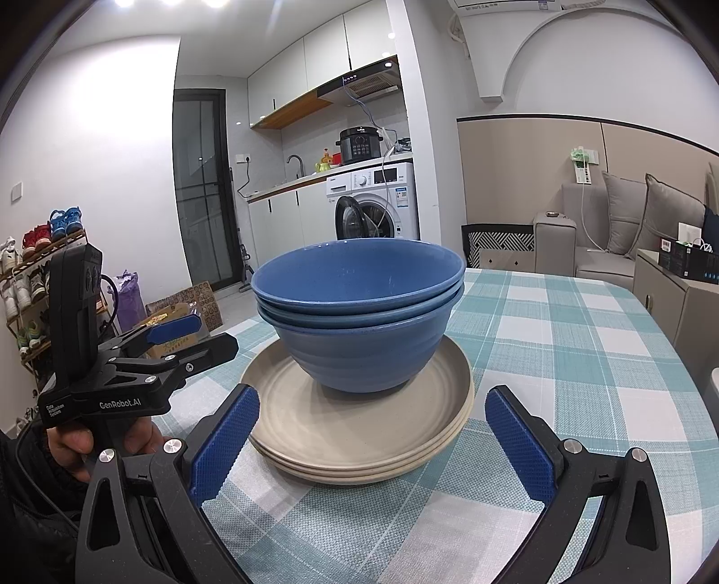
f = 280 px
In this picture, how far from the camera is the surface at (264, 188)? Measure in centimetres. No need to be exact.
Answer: 251 cm, roughly.
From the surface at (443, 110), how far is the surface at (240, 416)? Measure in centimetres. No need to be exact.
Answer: Just about 186 cm.
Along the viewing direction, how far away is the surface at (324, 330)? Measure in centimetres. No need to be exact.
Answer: Around 15 cm.
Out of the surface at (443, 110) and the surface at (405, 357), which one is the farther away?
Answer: The surface at (443, 110) is more distant.
